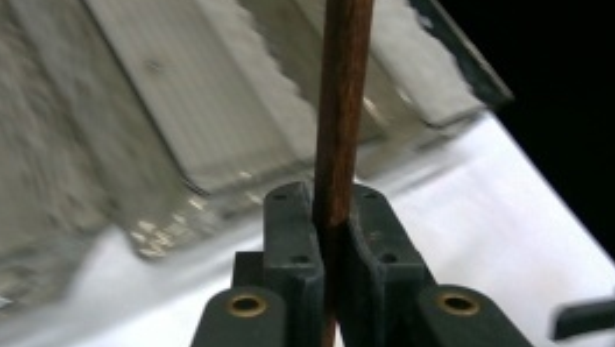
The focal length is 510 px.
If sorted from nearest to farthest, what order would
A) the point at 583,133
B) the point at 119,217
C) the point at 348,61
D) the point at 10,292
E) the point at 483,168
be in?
the point at 348,61 < the point at 10,292 < the point at 119,217 < the point at 483,168 < the point at 583,133

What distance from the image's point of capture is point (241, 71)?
0.393m

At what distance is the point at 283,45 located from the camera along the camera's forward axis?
0.385 meters

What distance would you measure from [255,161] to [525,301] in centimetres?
26.9

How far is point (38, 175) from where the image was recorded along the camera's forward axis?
254mm

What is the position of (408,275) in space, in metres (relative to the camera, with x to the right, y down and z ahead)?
(0.015, 0.016, 0.077)

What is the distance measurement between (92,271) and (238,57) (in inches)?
8.29

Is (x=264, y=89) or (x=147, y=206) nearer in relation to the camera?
(x=147, y=206)

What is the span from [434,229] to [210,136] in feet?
0.668

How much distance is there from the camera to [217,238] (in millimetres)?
302

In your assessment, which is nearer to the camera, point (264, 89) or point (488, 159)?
point (264, 89)

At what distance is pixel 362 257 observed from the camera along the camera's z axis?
82 mm

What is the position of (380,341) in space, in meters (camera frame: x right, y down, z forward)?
(0.011, 0.026, 0.078)

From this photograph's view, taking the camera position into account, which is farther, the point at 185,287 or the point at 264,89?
the point at 264,89

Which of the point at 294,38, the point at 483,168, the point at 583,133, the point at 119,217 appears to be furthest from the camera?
the point at 583,133

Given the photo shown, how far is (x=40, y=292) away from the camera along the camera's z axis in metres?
0.227

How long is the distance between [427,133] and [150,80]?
0.644ft

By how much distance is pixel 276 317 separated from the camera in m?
0.067

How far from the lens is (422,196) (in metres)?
0.440

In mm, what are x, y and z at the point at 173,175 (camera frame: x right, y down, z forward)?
(-59, 1, 221)

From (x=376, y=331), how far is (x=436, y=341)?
0.015 meters

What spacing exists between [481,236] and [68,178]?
13.61 inches

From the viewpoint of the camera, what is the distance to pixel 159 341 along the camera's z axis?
0.817 ft
